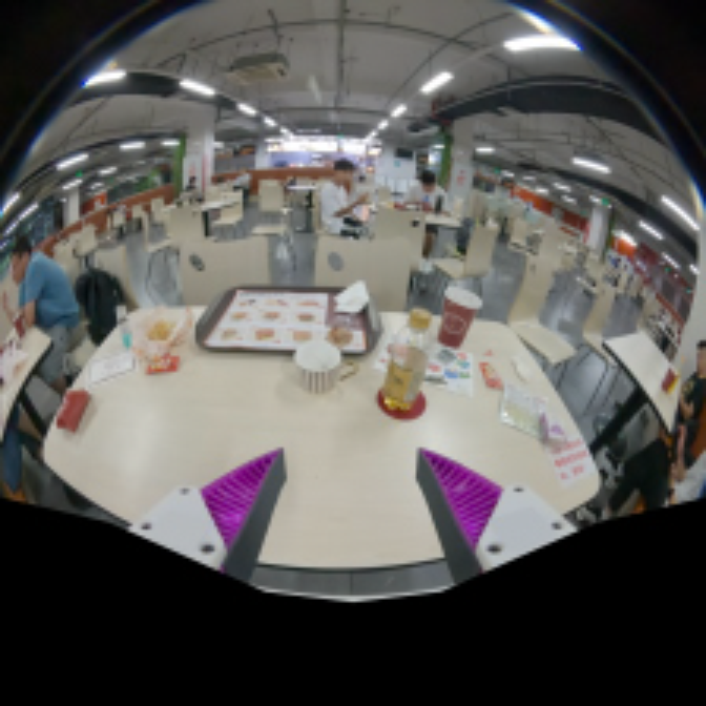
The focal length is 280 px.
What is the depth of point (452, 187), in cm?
555.9
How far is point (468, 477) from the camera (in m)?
0.105
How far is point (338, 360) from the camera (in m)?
0.464
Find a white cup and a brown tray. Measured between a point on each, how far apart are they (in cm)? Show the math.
White cup: pixel (319, 364), depth ≈ 45.7 cm
Brown tray: pixel (370, 319), depth ≈ 63.8 cm
Offset across the image ≈ 13.3 cm
Depth offset = 63.8 - 45.7 = 18.1 cm
Distance = √(offset across the image² + depth offset²) = √(13.3² + 18.1²) = 22.5 cm
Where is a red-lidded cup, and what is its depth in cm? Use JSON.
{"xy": [461, 307], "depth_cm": 55.4}
